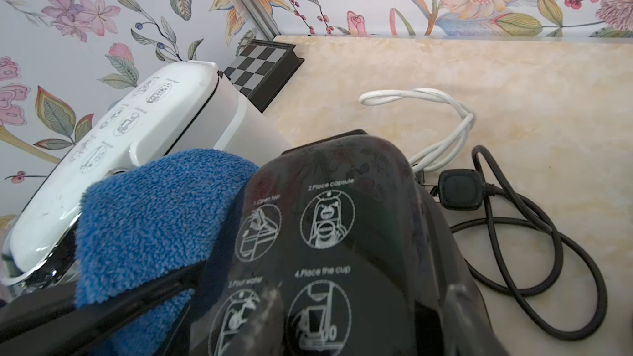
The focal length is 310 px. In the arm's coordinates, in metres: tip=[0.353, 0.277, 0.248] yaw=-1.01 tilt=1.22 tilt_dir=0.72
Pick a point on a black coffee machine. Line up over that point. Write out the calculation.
Black coffee machine: at (333, 322)
Spot straight below the gripper: (363, 311)
Error right in the picture ≈ -0.005 m
Error up in the picture ≈ -0.005 m
Picture right, in the arm's axes = (cos(yaw), sin(yaw)) = (cos(-1.01), sin(-1.01)) = (0.532, -0.847)
Picture up, in the arm's axes = (-sin(yaw), cos(yaw)) = (0.847, 0.532)
Move = error right × picture right + error up × picture up = -0.005 × (0.532, -0.847) + (-0.005) × (0.847, 0.532) = (-0.007, 0.002) m
New position = tip + move = (0.353, 0.277) + (-0.007, 0.002) = (0.346, 0.279) m
Length of the move = √((-0.007)² + 0.002²) = 0.007 m
Already lined up (within 0.02 m)? 0.007 < 0.02, so yes
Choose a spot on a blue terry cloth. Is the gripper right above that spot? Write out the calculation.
Blue terry cloth: at (154, 211)
Spot straight below the gripper: (363, 311)
Error right in the picture ≈ -0.094 m
Error up in the picture ≈ 0.042 m
Picture right, in the arm's axes = (cos(yaw), sin(yaw)) = (cos(-1.01), sin(-1.01)) = (0.532, -0.847)
Picture up, in the arm's axes = (-sin(yaw), cos(yaw)) = (0.847, 0.532)
Move = error right × picture right + error up × picture up = -0.094 × (0.532, -0.847) + 0.042 × (0.847, 0.532) = (-0.014, 0.102) m
New position = tip + move = (0.353, 0.277) + (-0.014, 0.102) = (0.339, 0.379) m
Length of the move = √((-0.014)² + 0.102²) = 0.103 m
Lined up (within 0.02 m)? 0.103 ≥ 0.02, so no
